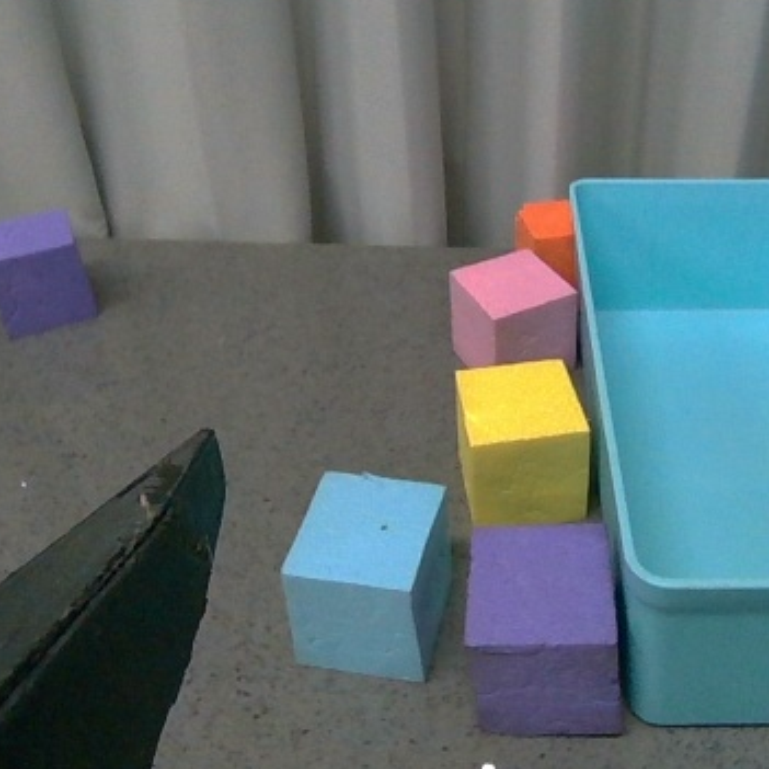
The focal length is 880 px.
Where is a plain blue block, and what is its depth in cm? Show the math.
Location: (366, 575)
Edge pixels: (352, 672), (380, 479)
Size in the image = √((380 - 352)² + (672 - 479)²) = 195 px
True size ≈ 8.4 cm
Depth = focal length × true size / size in the image = 880 × 8.4 / 195 = 37.9 cm
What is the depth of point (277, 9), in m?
0.646
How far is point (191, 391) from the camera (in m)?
0.560
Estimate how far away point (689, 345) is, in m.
0.594
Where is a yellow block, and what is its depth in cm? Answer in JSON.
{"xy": [522, 423], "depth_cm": 43.6}
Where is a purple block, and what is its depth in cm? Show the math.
Location: (542, 614)
Edge pixels: (465, 636), (615, 625)
Size in the image = √((615 - 465)² + (636 - 625)²) = 150 px
True size ≈ 5.9 cm
Depth = focal length × true size / size in the image = 880 × 5.9 / 150 = 34.6 cm
